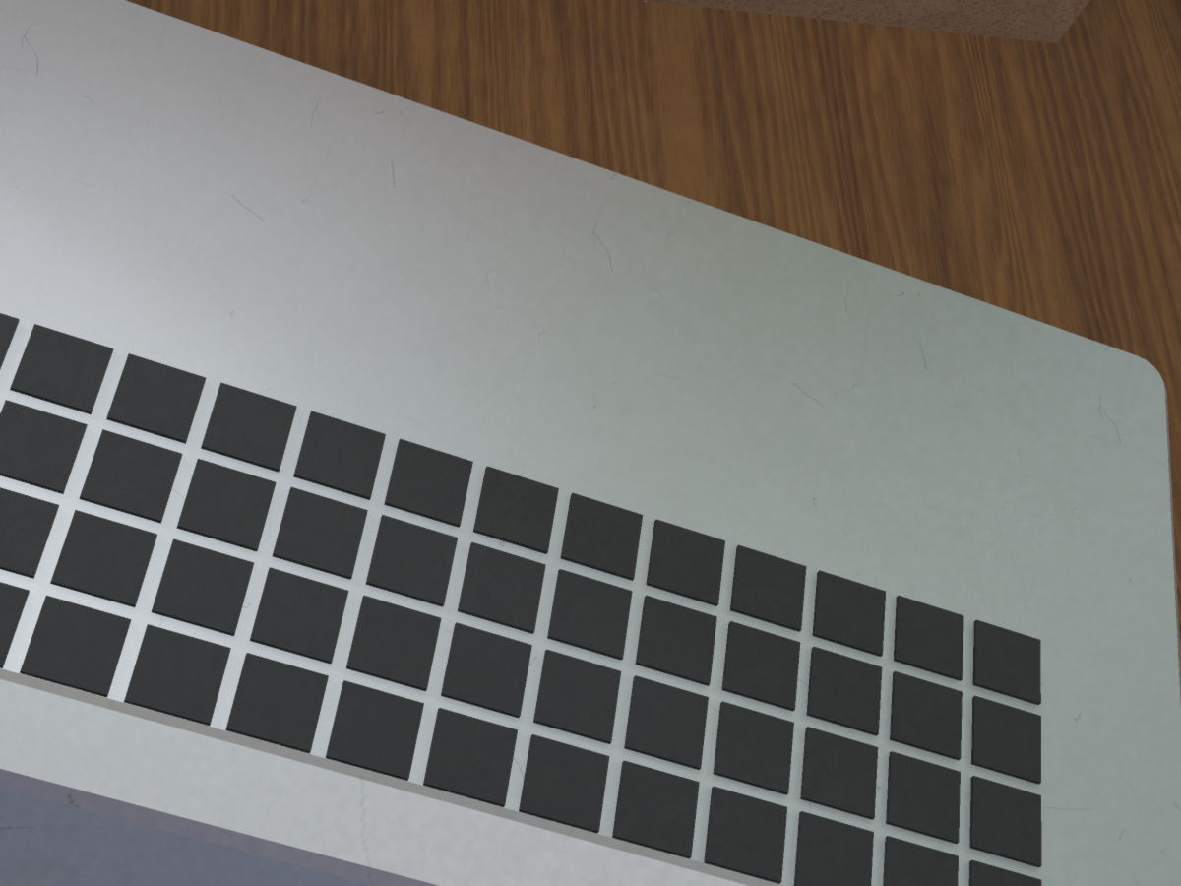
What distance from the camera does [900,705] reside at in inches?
16.33

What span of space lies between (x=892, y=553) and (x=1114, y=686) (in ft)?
0.190

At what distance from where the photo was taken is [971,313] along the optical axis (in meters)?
0.485

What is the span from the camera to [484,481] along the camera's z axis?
1.339 feet

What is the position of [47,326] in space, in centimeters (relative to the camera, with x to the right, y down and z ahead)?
(-10.8, -2.3, 39.3)

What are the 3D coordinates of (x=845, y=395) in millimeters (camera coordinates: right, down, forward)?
(59, -11, 457)

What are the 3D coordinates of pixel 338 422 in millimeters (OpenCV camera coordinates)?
(-52, -4, 403)

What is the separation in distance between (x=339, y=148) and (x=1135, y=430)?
204 millimetres

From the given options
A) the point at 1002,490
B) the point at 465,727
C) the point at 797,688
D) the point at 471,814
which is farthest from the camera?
the point at 1002,490

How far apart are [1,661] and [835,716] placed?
16.6 centimetres

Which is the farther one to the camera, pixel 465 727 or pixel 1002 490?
pixel 1002 490

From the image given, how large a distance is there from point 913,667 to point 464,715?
0.339 ft

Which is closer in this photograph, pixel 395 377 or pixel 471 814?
pixel 471 814

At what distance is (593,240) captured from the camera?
45.5 centimetres

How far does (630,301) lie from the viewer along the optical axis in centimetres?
44.9

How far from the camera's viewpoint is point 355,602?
384mm

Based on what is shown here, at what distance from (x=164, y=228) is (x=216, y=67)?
49mm

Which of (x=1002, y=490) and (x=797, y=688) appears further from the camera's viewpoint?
(x=1002, y=490)

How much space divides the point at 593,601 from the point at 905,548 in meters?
0.079

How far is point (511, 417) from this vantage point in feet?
1.379

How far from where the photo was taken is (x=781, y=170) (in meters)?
0.506

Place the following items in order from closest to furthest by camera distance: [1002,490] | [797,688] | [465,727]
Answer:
[465,727] < [797,688] < [1002,490]

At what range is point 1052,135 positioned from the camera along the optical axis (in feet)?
1.808
